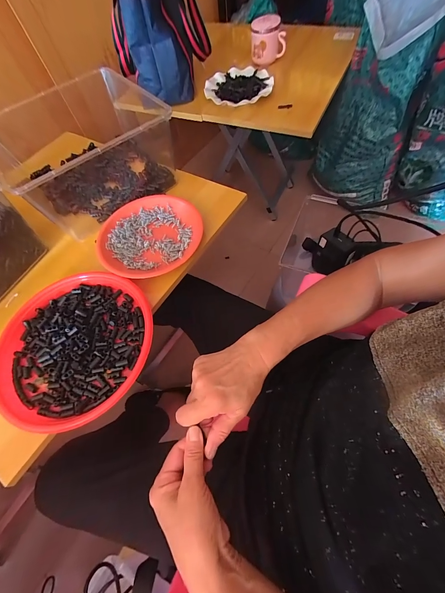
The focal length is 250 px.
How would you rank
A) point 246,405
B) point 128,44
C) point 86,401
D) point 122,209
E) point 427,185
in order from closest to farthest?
point 246,405
point 86,401
point 122,209
point 128,44
point 427,185

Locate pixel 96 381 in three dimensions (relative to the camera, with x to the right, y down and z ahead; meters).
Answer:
(-0.183, 0.122, 0.367)

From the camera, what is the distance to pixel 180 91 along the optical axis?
688mm

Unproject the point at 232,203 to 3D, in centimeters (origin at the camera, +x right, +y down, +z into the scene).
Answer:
(2.0, -19.3, 52.7)

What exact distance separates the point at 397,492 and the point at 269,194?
1082 mm

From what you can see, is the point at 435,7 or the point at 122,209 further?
the point at 435,7

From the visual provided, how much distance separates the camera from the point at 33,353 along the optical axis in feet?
1.292

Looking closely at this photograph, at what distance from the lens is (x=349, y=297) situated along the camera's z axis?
33.1cm

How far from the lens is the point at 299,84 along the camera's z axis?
94.1 centimetres

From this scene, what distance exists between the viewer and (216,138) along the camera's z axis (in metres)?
1.173

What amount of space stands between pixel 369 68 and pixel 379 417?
91.1 cm

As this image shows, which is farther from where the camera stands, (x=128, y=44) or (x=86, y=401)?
(x=128, y=44)

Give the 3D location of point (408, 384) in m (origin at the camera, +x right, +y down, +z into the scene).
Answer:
(0.170, 0.081, 0.232)

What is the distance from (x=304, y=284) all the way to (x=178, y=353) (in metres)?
0.555

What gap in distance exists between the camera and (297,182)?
1.123 metres

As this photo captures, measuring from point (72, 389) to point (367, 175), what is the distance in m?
1.078

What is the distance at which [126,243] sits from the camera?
0.481 meters

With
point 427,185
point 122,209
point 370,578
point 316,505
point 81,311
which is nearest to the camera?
point 370,578

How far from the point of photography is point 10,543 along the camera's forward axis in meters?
0.699

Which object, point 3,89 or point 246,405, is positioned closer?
point 246,405

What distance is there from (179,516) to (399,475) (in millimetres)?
189

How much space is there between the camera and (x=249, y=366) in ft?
0.990

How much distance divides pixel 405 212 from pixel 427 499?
1128 millimetres
